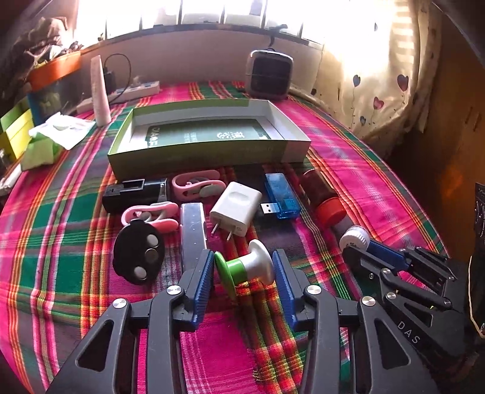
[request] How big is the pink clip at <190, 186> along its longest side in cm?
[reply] approx. 4.5cm
